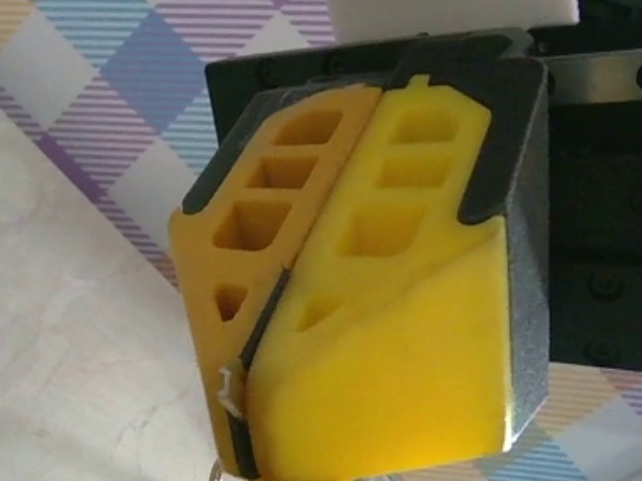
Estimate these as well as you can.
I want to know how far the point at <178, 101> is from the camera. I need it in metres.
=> 0.664
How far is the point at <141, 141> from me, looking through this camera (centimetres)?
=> 68.0
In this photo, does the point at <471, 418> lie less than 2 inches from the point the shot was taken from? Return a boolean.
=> False
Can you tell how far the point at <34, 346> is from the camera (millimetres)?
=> 449
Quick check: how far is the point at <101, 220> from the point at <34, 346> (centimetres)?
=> 20.2
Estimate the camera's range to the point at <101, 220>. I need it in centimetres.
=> 62.8
